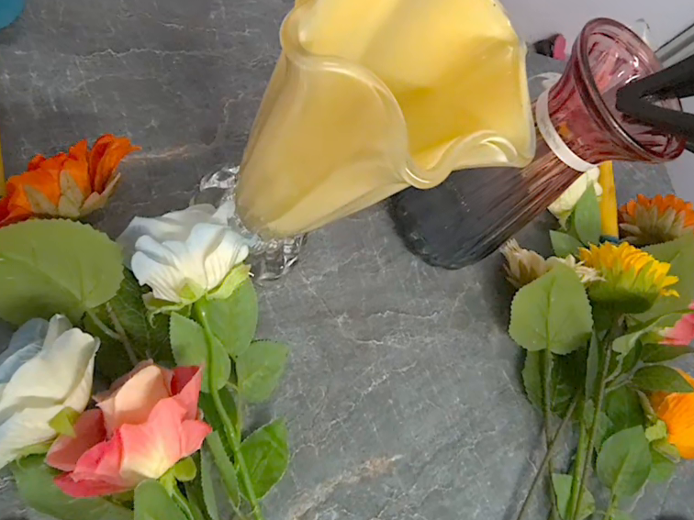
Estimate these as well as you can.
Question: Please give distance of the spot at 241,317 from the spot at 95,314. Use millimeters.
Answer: That's roughly 94 mm.

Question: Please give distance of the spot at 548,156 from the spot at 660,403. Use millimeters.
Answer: That's roughly 286 mm.

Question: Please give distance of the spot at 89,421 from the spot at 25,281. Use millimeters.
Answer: That's roughly 84 mm.

